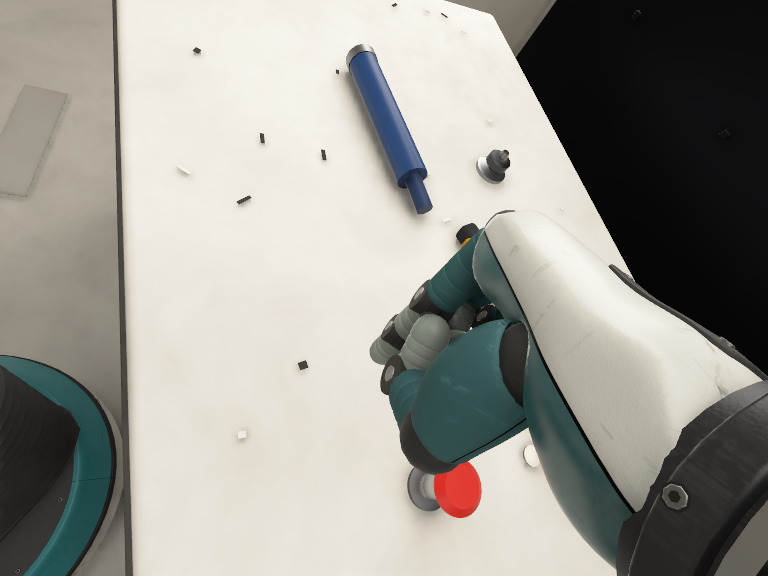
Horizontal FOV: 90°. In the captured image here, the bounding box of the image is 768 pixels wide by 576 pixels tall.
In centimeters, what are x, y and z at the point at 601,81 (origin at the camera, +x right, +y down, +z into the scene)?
(62.6, -59.5, 110.1)

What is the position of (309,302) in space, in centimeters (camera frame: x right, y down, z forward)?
(-9.8, 1.9, 50.2)

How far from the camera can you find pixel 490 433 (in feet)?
0.330

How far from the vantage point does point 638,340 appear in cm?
7.2

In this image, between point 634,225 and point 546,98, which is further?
point 546,98

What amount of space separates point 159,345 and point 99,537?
0.725 m

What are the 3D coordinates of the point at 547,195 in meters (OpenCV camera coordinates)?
(0.345, -0.195, 0.807)

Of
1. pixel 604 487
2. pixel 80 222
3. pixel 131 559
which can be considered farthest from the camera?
pixel 80 222

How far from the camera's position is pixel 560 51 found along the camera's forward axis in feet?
3.967

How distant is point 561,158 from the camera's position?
89.1 cm

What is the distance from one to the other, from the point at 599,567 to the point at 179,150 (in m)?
0.788

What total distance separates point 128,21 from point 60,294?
0.835 meters

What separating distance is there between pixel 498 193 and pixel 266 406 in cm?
57.3

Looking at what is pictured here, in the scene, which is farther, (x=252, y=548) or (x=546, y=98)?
(x=546, y=98)

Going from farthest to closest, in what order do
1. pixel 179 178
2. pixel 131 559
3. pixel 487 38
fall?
pixel 487 38 → pixel 179 178 → pixel 131 559

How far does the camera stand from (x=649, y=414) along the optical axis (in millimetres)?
64

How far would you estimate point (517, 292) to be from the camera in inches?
4.04

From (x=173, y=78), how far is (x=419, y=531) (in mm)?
703

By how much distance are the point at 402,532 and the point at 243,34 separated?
0.802 metres

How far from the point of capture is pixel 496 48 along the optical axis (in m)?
1.002

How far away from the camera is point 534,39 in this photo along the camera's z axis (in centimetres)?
129.2

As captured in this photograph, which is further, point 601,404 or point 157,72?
point 157,72

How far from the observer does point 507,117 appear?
34.58 inches
